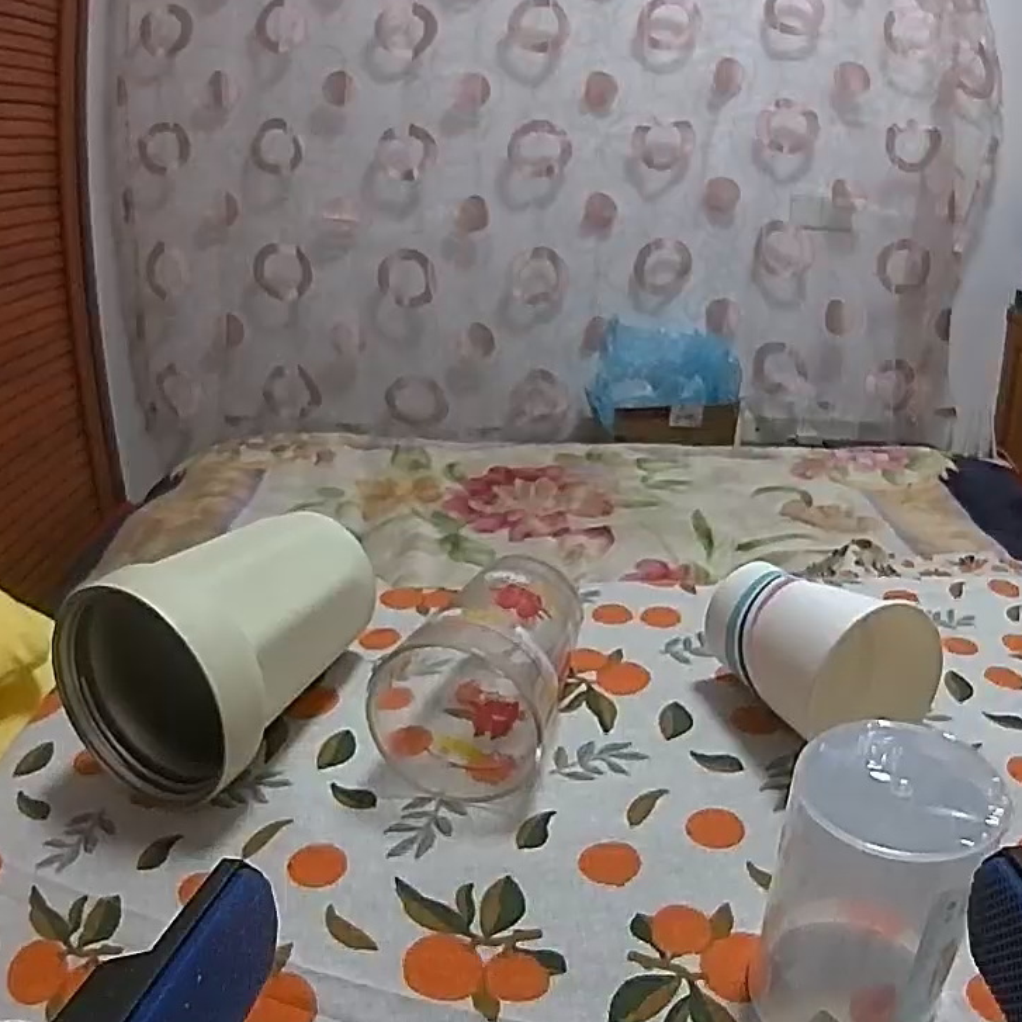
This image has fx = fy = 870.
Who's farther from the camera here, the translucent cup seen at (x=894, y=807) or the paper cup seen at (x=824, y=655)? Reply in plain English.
The paper cup, it's more distant.
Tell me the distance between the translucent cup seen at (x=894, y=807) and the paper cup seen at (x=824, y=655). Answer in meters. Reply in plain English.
Around 0.11 metres.
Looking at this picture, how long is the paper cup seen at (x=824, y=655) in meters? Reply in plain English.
It measures roughly 0.10 metres.
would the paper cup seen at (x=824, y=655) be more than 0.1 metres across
no
